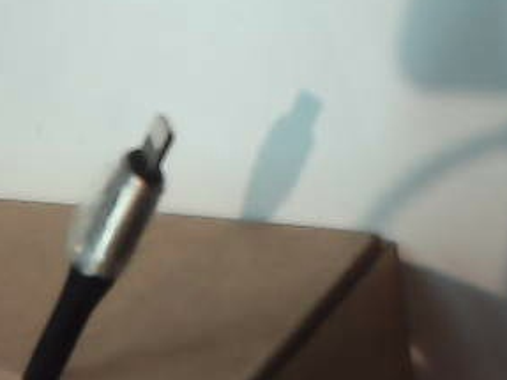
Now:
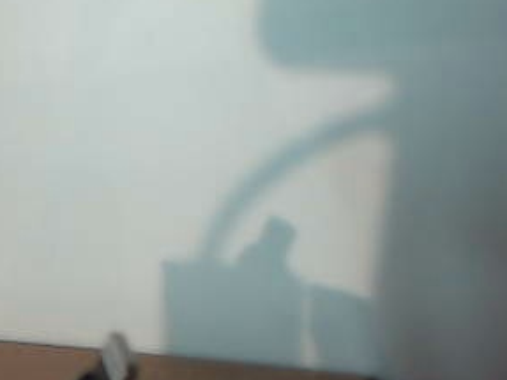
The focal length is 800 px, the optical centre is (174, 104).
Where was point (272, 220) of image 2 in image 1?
[304, 91]
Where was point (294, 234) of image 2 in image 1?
[320, 106]
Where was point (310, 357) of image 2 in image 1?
[325, 213]
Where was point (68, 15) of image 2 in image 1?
out of view
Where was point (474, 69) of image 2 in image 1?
out of view
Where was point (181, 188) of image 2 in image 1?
[227, 60]
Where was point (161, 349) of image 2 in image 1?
[200, 206]
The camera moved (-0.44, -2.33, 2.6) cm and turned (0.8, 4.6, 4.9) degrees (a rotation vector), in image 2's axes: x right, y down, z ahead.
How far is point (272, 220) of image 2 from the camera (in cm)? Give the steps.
Same point in image 1: (304, 91)
Lens distortion: small
With the camera's turn undone = (304, 91) rotated by (-0.8, -4.6, -4.9) degrees = (238, 94)
Disparity in y = 94 - 220 = -126 px
Pixels from centre = 94 - 104 = -10 px
Depth = (focal length · move down - pixels from centre · move ahead) / disparity = (800 · (-2.33) - (-10) · 2.6) / (-126) = (-1864 - (-26)) / (-126) = -1838 / (-126) = 14.6 cm
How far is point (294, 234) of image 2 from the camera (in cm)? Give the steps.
Same point in image 1: (320, 106)
Lens distortion: small
With the camera's turn undone = (320, 106) rotated by (-0.8, -4.6, -4.9) degrees = (255, 107)
Disparity in y = 107 - 234 = -127 px
Pixels from centre = 107 - 104 = 3 px
Depth = (focal length · move down - pixels from centre · move ahead) / disparity = (800 · (-2.33) - 3 · 2.6) / (-127) = (-1864 - 7.8) / (-127) = -1871.8 / (-127) = 14.7 cm
